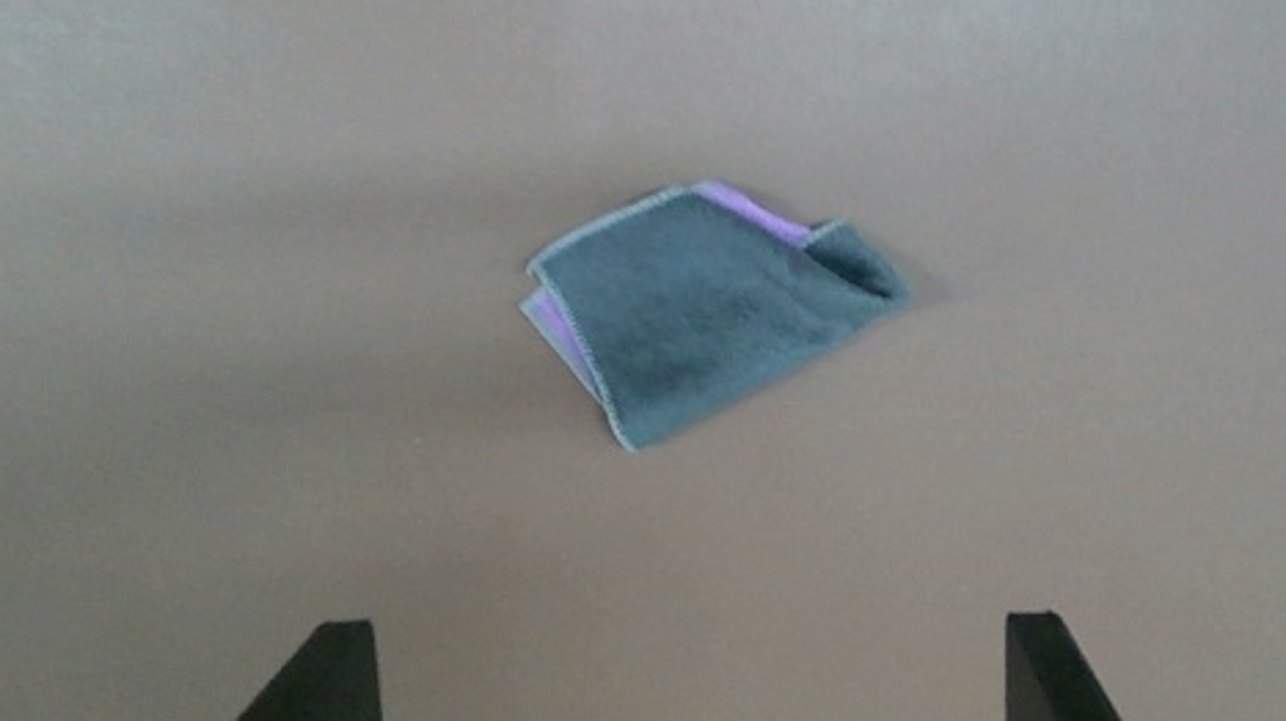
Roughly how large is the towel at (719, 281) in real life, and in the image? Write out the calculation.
True size ≈ 16.6 cm
Opposite edges: (566, 362), (834, 221)
Apparent size = √((834 - 566)² + (362 - 221)²) = 303 px
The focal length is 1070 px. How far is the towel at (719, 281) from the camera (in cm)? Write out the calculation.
Depth = focal length × true size / apparent size = 1070 × 16.6 / 303 = 58.6 cm
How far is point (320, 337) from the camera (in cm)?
58.2
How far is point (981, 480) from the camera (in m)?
0.604
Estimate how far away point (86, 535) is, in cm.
59.5
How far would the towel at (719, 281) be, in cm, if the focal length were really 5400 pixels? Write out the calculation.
Depth = focal length × true size / apparent size = 5400 × 16.6 / 303 = 295.8 cm
